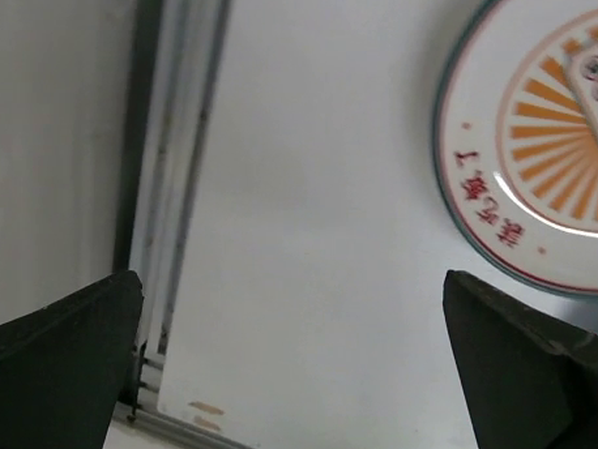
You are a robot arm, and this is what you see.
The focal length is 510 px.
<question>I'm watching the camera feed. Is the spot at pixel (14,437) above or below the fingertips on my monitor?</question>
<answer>below</answer>
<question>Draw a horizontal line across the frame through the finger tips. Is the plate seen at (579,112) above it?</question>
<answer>yes</answer>
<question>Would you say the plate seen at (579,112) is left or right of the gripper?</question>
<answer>right</answer>
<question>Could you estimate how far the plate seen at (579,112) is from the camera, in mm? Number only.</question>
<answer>285</answer>
